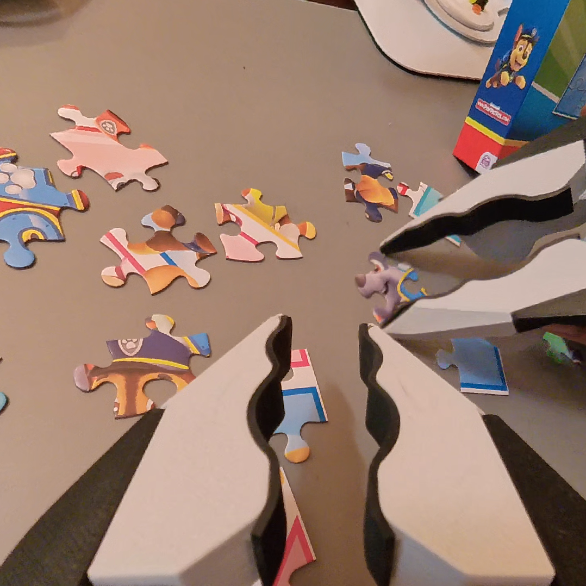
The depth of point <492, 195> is 0.206 meters.
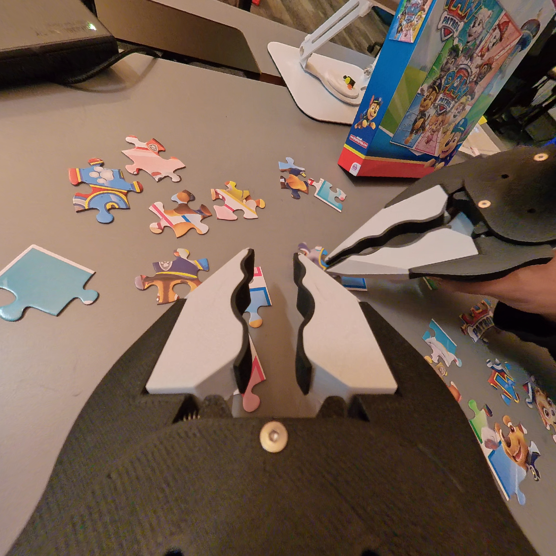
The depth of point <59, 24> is 0.189 meters.
